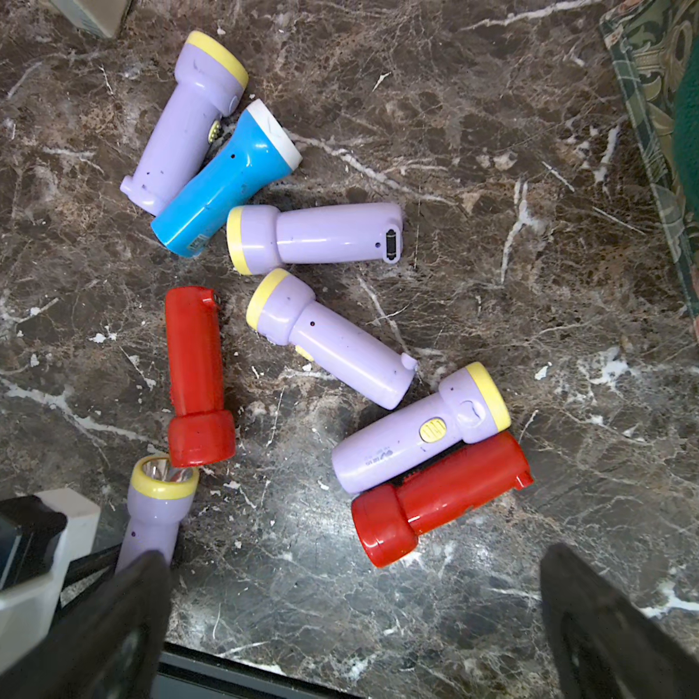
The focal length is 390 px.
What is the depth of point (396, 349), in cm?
29.6
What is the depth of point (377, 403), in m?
0.274
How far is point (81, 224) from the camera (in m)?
0.327
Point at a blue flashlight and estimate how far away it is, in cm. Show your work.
Position in the image: (260, 156)
Opposite edges: (164, 245), (281, 127)
Apparent size = √((281 − 164)² + (245 − 127)²) = 166 px
Physical size ≈ 11.3 cm
Distance = focal length × physical size / apparent size = 390 × 11.3 / 166 = 26.5 cm
